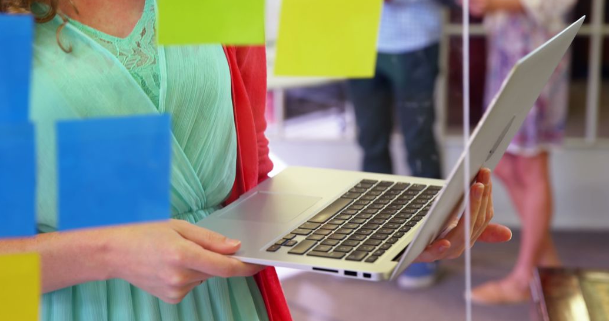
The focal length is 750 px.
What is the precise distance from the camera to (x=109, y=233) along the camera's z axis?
1.87 feet

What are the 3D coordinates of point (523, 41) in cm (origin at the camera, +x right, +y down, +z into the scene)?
(57, -31, 195)

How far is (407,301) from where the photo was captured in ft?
7.03

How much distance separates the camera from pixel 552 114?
2.05m

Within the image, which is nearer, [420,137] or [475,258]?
[420,137]

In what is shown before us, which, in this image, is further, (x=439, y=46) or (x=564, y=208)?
(x=564, y=208)

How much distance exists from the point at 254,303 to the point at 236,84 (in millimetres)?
220

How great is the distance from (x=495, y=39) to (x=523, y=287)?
27.9 inches

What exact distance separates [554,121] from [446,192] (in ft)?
5.48

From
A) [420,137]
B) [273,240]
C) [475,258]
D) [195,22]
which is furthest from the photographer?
[475,258]

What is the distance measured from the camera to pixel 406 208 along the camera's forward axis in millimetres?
698

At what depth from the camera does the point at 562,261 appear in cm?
233

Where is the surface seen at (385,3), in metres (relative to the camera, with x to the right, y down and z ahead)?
(0.21, -0.40, 1.94)

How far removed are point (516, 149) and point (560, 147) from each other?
13 cm

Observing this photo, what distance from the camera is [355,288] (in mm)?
2210

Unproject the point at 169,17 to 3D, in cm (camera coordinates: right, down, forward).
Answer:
(-9, -9, 50)

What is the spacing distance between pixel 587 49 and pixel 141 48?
7.07 feet

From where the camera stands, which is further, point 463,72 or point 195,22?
point 463,72

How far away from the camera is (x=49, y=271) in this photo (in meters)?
0.59

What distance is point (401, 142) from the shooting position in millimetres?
2555

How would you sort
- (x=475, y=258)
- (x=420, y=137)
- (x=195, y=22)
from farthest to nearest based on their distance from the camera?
(x=475, y=258) > (x=420, y=137) > (x=195, y=22)

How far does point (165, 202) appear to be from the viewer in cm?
48

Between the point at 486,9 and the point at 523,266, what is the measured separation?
73 cm
